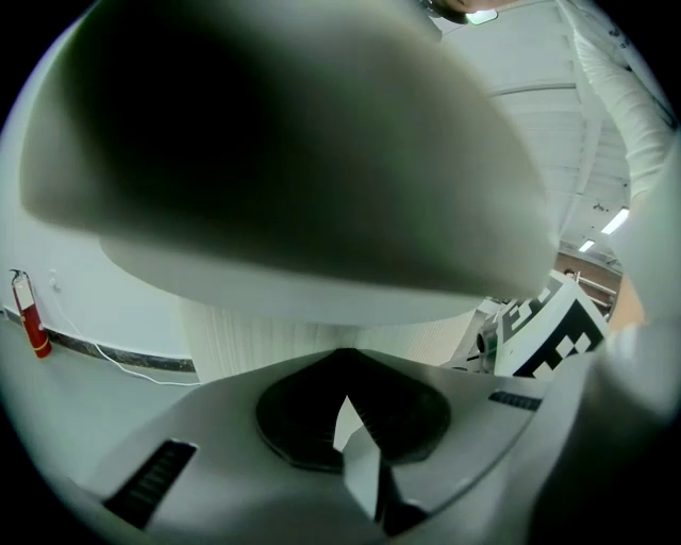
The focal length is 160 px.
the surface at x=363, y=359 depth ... 9.3 centimeters
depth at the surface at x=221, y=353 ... 11.0 centimeters
